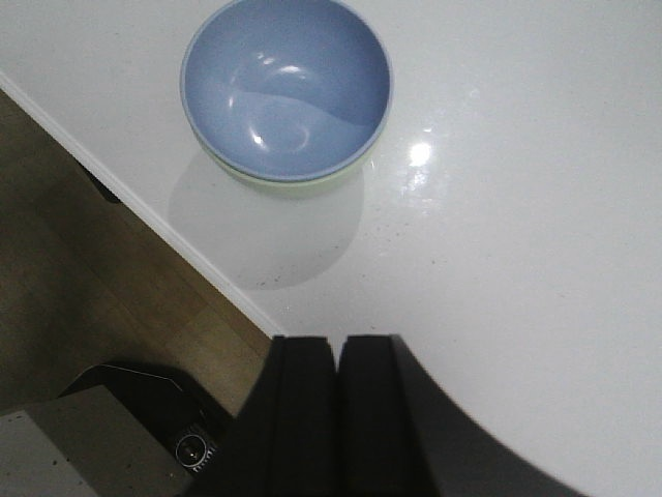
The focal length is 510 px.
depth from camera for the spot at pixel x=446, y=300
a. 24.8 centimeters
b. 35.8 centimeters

b

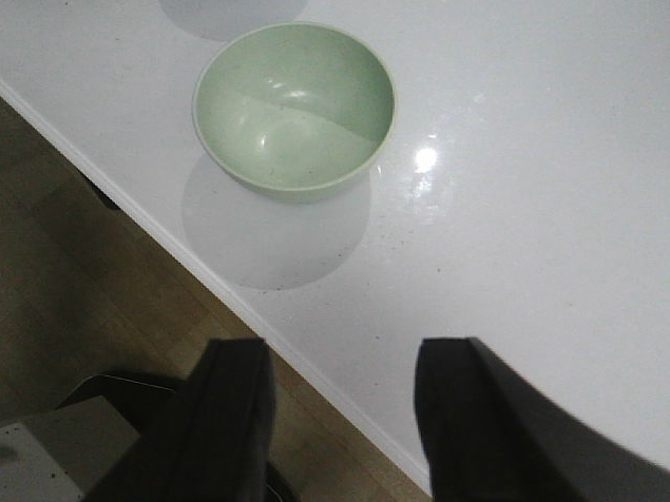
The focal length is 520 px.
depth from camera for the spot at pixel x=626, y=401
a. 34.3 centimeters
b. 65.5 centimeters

a

